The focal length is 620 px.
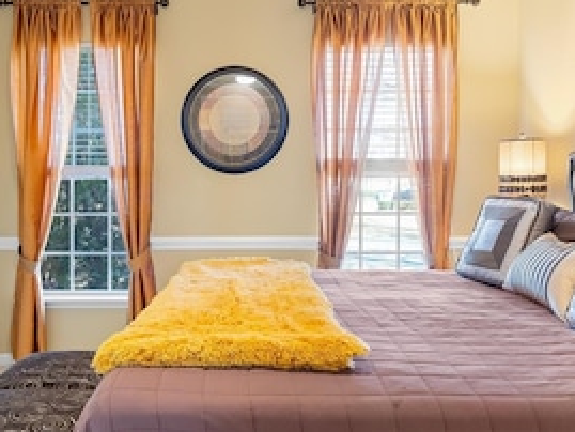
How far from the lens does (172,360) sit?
1.39 m

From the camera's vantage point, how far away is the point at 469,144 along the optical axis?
425 cm

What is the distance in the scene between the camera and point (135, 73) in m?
4.13

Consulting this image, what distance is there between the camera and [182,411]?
1214 millimetres

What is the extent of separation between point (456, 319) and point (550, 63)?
7.94 feet

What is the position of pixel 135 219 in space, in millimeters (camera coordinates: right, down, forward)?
(-1000, 17, 4152)

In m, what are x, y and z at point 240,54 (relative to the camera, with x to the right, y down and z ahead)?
(-0.31, -1.10, 4.19)

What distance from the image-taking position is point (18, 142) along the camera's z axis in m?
4.17

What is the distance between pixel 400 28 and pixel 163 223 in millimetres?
2066

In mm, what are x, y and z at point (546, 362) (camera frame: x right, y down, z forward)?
(632, 355, 1507)

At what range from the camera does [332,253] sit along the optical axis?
163 inches

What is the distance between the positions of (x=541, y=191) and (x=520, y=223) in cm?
105

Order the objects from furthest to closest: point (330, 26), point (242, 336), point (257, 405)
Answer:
1. point (330, 26)
2. point (242, 336)
3. point (257, 405)

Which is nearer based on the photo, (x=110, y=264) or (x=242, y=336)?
(x=242, y=336)

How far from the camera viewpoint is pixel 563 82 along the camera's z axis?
360cm

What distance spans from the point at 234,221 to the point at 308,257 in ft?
1.87

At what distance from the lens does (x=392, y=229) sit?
169 inches

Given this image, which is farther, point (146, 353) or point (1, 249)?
point (1, 249)

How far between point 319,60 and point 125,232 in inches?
67.8

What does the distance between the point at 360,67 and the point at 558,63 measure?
1.23 metres

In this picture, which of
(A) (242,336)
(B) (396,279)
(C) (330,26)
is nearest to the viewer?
(A) (242,336)

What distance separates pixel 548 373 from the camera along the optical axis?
1414 mm

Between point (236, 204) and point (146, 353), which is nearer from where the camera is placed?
point (146, 353)
